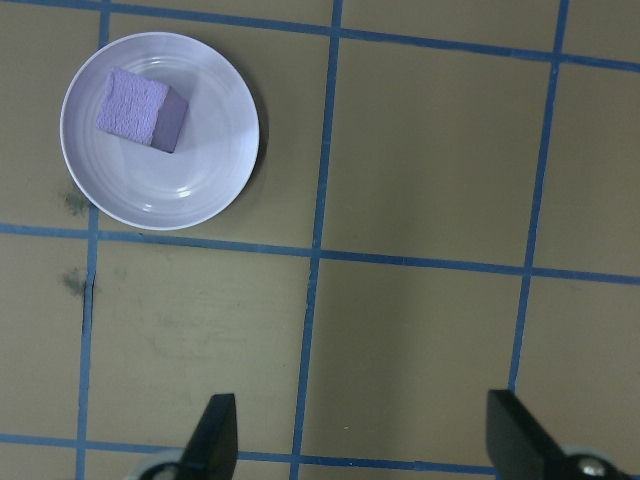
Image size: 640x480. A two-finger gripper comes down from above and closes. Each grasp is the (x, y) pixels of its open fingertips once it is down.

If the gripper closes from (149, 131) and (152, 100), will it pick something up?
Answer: No

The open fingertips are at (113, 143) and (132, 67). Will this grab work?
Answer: Yes

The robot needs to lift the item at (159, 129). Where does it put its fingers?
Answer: [[125, 149], [164, 76]]

